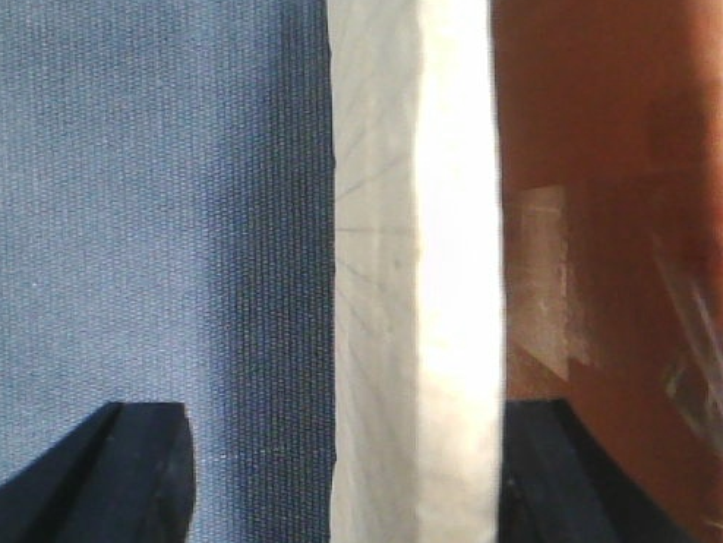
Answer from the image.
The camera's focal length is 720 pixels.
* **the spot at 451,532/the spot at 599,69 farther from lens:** the spot at 599,69
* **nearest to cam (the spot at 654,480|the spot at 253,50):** the spot at 654,480
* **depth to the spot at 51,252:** 9.8 inches
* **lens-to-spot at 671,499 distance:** 5.3 inches
